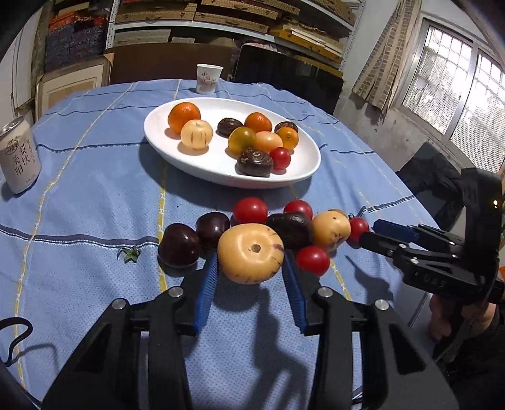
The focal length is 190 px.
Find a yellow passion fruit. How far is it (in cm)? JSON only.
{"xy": [250, 253], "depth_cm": 10.9}
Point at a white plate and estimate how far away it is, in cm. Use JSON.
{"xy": [311, 170], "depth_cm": 22.1}
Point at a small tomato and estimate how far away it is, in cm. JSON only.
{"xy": [312, 260], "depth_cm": 14.6}
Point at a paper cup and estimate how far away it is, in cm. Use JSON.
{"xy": [208, 79], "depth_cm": 42.4}
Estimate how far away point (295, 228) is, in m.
0.15
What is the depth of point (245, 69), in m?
1.08
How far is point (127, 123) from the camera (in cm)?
26.7
